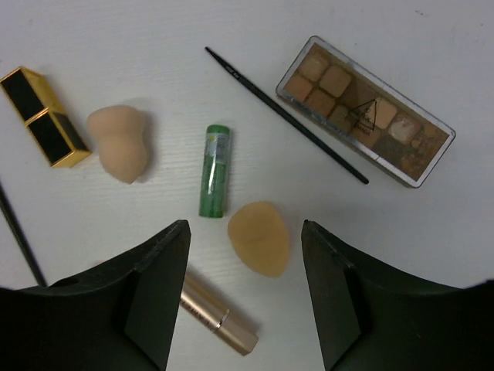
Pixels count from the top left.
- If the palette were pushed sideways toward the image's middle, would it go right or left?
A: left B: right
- A: left
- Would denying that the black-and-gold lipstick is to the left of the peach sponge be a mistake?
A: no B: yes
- B: yes
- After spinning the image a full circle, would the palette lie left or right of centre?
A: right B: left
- A: right
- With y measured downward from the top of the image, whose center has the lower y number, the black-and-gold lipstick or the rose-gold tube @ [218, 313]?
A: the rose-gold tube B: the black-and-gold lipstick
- B: the black-and-gold lipstick
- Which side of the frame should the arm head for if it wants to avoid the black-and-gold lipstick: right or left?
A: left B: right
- B: right
